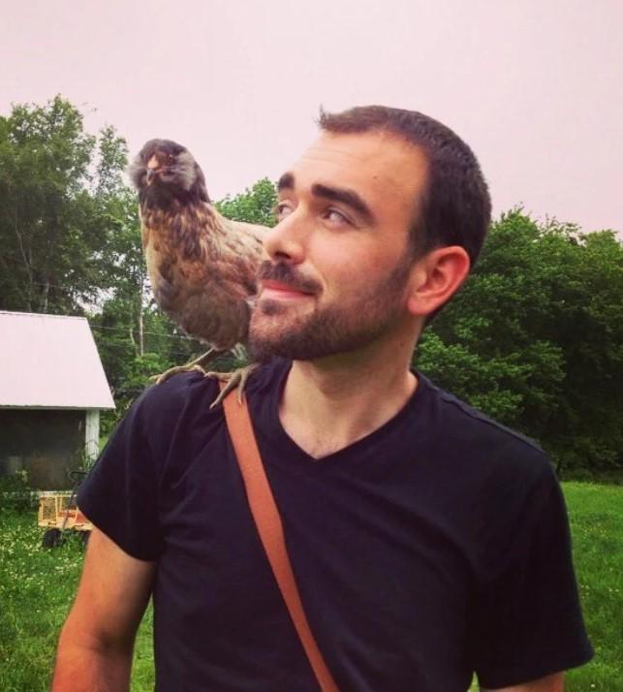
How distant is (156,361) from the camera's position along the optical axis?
1.86m

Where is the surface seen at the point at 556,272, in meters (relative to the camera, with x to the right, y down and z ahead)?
(1.33, -0.40, 4.33)

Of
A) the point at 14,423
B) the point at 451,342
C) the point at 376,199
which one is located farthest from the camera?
the point at 14,423

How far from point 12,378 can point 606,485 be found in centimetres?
481

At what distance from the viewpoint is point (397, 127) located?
878 mm

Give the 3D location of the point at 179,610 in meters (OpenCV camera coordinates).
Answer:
(-0.15, 0.29, 0.89)

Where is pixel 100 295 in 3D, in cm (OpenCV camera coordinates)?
(-81, -20, 307)

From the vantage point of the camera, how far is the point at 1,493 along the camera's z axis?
6.62 metres

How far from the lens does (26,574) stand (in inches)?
193

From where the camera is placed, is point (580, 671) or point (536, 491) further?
point (580, 671)

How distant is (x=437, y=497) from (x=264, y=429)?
21cm

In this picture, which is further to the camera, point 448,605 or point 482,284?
point 482,284

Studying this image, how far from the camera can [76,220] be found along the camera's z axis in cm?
334

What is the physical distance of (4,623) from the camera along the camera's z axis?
4105 millimetres

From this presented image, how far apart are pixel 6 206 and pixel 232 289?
3118 millimetres

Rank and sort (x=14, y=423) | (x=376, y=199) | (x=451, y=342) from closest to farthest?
(x=376, y=199) → (x=451, y=342) → (x=14, y=423)

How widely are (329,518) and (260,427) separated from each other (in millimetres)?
134

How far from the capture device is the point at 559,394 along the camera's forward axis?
14.7 ft

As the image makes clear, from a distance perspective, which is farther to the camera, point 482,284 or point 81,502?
point 482,284

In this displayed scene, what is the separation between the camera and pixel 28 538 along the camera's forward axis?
5.84 metres

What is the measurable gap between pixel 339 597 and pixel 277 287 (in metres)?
0.34

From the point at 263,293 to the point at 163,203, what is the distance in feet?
1.52

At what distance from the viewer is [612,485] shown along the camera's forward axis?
673 cm
